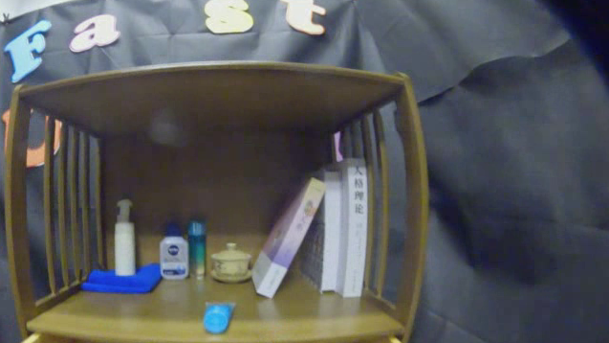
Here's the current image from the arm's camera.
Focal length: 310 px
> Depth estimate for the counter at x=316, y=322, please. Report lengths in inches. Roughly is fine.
15 in
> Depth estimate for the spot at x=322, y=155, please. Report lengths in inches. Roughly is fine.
29 in
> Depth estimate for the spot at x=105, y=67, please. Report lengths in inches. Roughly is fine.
39 in
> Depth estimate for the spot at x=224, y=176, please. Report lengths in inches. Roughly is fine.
26 in
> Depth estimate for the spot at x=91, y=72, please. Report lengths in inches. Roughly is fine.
38 in
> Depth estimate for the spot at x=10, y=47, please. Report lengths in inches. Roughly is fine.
32 in
